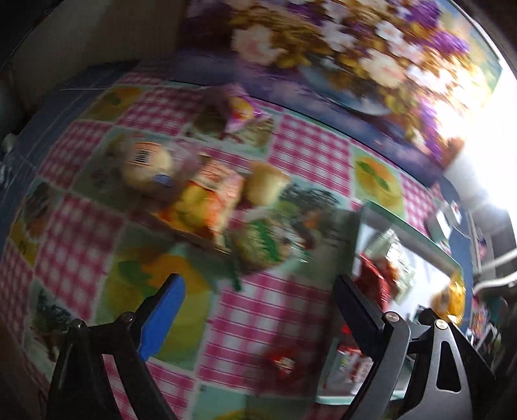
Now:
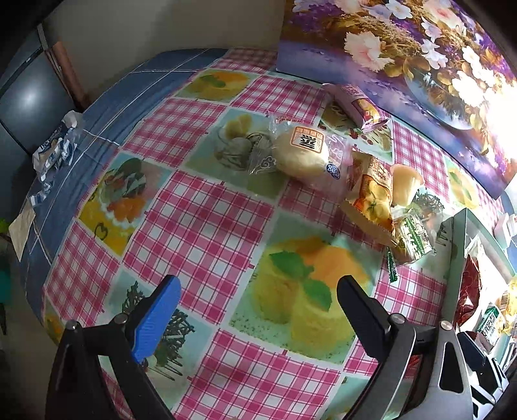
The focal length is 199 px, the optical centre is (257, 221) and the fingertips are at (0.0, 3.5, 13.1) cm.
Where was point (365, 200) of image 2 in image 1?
[173, 209]
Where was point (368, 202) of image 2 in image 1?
[176, 210]
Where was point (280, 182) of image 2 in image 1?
[134, 195]
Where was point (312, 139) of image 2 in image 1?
[148, 153]
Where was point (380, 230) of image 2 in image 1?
[198, 238]
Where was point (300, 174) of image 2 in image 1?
[140, 187]
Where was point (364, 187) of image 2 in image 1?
[177, 194]
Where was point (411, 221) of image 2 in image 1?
[263, 223]
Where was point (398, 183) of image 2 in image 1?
[255, 182]
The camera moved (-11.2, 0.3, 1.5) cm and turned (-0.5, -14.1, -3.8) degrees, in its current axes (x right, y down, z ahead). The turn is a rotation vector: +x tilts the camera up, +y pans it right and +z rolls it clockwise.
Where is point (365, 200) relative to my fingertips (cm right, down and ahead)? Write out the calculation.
Same point in image 1: (173, 209)
Lens distortion: too large to triangulate
Depth ≈ 13.8 cm
Right of the camera ≈ 8.4 cm
Down from the camera ≈ -1.6 cm
From the fingertips = (right, down, depth) - fingertips = (8.4, -1.6, 13.8) - (0.0, 3.5, 13.1) = (8.4, -5.1, 0.7) cm
Between the fingers? no
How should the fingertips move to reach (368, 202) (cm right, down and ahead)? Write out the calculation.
Same point in image 1: (176, 210)
Lens distortion: too large to triangulate
Depth ≈ 13.8 cm
Right of the camera ≈ 8.7 cm
Down from the camera ≈ -1.5 cm
From the fingertips = (right, down, depth) - fingertips = (8.7, -1.5, 13.8) - (0.0, 3.5, 13.1) = (8.7, -5.0, 0.7) cm
Between the fingers? no
